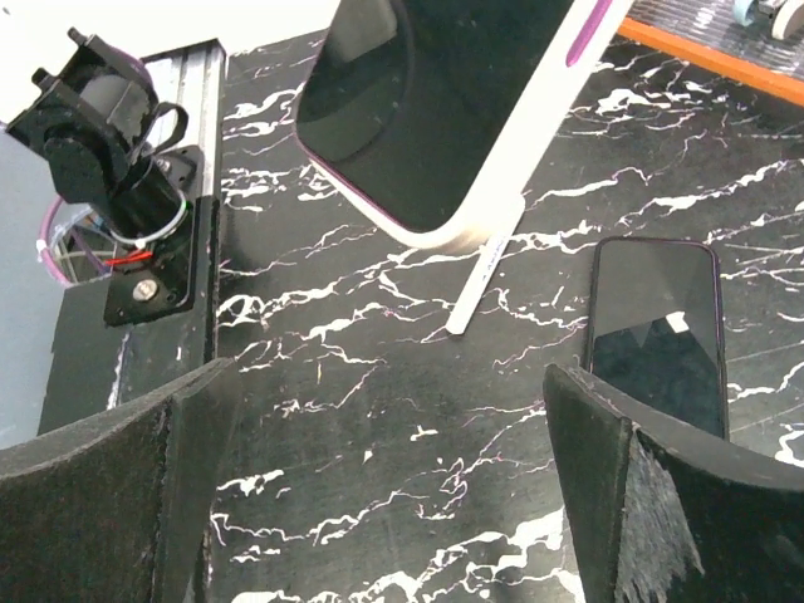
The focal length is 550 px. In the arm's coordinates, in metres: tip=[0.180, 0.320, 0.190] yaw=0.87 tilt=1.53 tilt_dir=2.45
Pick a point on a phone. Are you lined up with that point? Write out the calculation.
Phone: at (655, 327)
Going straight down, the gripper lands at: (458, 538)
Gap right in the picture ≈ 0.125 m
Gap up in the picture ≈ 0.107 m
Picture right, in the arm's axes = (cos(yaw), sin(yaw)) = (cos(0.87), sin(0.87)) = (0.645, 0.764)
Picture up, in the arm's axes = (-sin(yaw), cos(yaw)) = (-0.764, 0.645)
Move = gap right * picture right + gap up * picture up = 0.125 * (0.645, 0.764) + 0.107 * (-0.764, 0.645) = (-0.001, 0.165) m
Target = tip + move = (0.180, 0.320) + (-0.001, 0.165) = (0.179, 0.485) m
Distance to move = sqrt((-0.001)^2 + 0.165^2) = 0.165 m
Lined up (within 0.02 m)? 0.165 >= 0.02, so no
